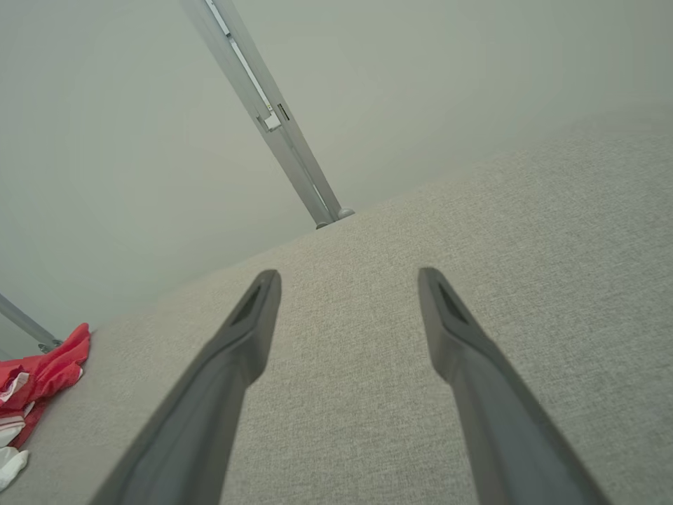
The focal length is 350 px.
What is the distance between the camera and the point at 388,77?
1.925 feet

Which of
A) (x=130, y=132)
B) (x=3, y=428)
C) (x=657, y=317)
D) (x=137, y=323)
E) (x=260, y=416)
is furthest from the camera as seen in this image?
(x=130, y=132)

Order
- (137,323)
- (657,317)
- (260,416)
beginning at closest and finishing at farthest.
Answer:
(657,317) < (260,416) < (137,323)

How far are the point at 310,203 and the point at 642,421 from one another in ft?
2.118

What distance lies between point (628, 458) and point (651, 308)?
8.9 cm

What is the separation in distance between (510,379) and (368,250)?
0.288m

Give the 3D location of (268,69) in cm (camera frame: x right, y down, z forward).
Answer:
(-11.6, -31.4, 59.0)

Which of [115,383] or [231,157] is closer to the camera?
[115,383]

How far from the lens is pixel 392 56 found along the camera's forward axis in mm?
565

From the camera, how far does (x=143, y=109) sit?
0.632 metres

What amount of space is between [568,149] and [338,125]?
1.314 ft

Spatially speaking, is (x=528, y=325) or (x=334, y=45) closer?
(x=528, y=325)

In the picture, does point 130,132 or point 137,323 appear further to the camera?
point 130,132

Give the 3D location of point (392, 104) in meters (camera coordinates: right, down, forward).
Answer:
(0.099, -0.263, 0.615)

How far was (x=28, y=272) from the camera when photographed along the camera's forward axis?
0.891 m

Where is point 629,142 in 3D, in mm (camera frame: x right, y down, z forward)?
(275, -104, 316)

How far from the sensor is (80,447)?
32.2cm

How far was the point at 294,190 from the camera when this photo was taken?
0.725 m

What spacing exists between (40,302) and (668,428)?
1.276 metres

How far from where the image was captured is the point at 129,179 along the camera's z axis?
2.362ft

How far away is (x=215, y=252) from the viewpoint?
82.8 centimetres

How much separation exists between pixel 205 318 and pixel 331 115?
1.406 feet

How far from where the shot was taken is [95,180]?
72.6cm
